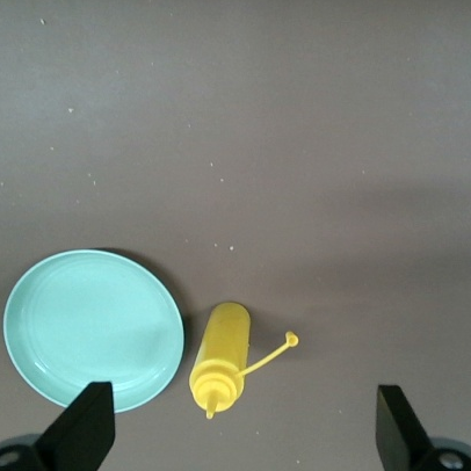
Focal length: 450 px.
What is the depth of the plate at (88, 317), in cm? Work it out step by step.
Physical span ≈ 19.8 cm
Edges: (3, 321), (182, 337)
Apparent span = √((182 − 3)² + (337 − 321)²) = 180 px
Distance = focal length × physical span / apparent span = 450 × 19.8 / 180 = 49.5 cm
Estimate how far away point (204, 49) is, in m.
0.463
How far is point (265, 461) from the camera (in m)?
0.573
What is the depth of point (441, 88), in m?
0.480
